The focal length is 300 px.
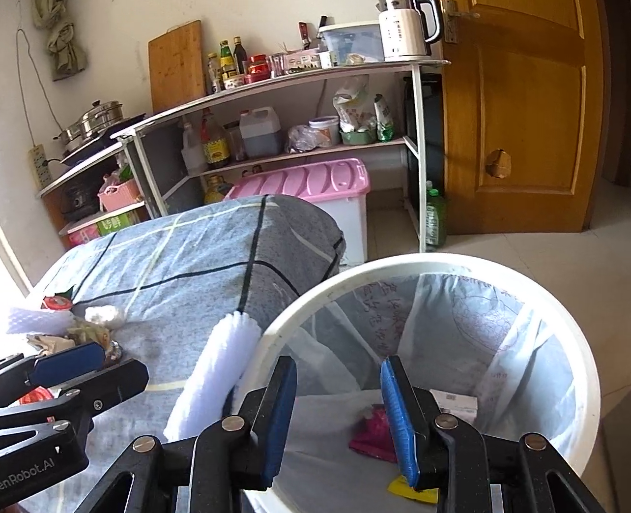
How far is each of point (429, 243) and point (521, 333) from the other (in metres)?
0.99

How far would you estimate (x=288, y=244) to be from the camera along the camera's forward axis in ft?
1.34

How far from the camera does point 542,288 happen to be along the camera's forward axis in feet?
0.59

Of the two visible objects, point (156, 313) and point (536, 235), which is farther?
point (536, 235)

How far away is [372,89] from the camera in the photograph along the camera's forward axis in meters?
1.14

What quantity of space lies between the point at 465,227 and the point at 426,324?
1046 millimetres

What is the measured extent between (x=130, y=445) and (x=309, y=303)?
0.20 metres

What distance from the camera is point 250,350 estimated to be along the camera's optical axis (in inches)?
8.29

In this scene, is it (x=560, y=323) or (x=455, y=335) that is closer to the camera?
(x=560, y=323)

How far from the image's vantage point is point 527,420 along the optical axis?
0.18 metres

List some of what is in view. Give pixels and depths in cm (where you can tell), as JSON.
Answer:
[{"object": "white foam net sleeve", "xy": [211, 373]}, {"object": "pink wrapper", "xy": [375, 431], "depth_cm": 24.5}]

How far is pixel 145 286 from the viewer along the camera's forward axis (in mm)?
344

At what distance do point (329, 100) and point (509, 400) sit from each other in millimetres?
1324

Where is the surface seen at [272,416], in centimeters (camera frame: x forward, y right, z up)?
(7.9, -1.3, -4.6)

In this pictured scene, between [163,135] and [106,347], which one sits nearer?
[106,347]

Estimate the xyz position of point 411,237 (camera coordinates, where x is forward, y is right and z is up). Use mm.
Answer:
(1219, 398, 85)

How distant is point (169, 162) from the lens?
3.836ft

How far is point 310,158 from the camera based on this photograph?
1.31m
